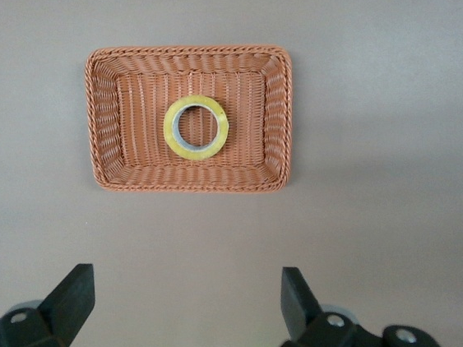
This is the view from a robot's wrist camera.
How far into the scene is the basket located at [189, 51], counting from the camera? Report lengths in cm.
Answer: Its depth is about 52.2 cm.
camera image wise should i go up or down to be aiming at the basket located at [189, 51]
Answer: The gripper should go up.
